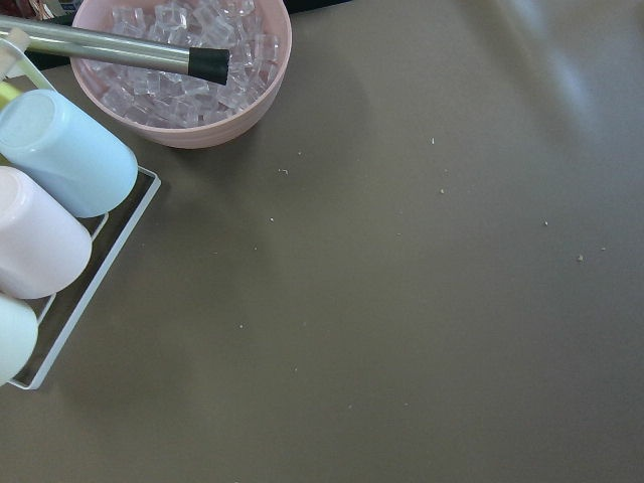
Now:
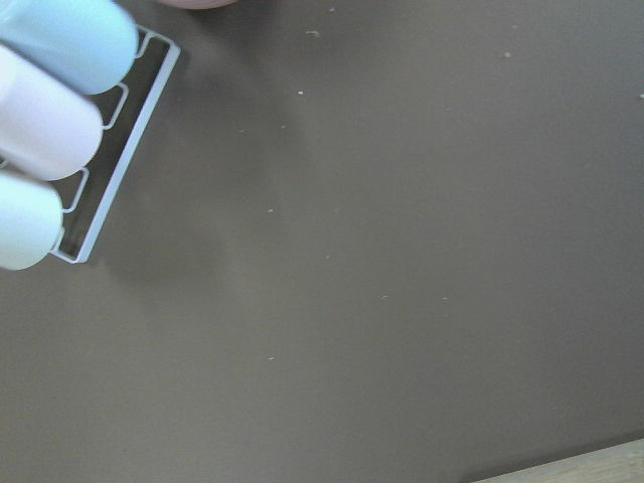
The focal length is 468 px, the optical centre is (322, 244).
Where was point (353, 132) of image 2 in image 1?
[321, 254]
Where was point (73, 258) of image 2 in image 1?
[26, 384]
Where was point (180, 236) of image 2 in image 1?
[151, 357]
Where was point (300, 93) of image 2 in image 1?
[271, 219]
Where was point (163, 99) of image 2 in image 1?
[140, 223]
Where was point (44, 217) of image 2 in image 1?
[20, 336]
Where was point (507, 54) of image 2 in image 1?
[444, 193]
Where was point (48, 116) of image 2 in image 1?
[50, 235]
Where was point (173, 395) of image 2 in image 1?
out of view
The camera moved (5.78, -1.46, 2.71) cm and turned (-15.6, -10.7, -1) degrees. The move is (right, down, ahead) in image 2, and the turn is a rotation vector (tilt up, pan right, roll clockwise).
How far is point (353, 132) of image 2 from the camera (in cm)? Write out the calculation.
Match in image 1: (321, 254)
Lens distortion: small
Corrected for the turn = (321, 254) rotated by (15.6, 10.7, 1) degrees = (412, 123)
Shift in x = 412 - 353 = 59 px
Pixels from centre = 412 - 322 = 90 px
Depth = (focal length × move right - pixels from centre × move ahead) / shift = (468 × 5.78 - 90 × 2.71) / 59 = (2705.04 - 243.9) / 59 = 2461.14 / 59 = 41.7 cm
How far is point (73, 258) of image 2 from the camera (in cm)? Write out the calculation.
Match in image 1: (26, 384)
Lens distortion: small
Corrected for the turn = (26, 384) rotated by (15.6, 10.7, 1) degrees = (144, 242)
Shift in x = 144 - 73 = 71 px
Pixels from centre = 144 - 322 = -178 px
Depth = (focal length × move right - pixels from centre × move ahead) / shift = (468 × 5.78 - (-178) × 2.71) / 71 = (2705.04 - (-482.38)) / 71 = 3187.42 / 71 = 44.9 cm
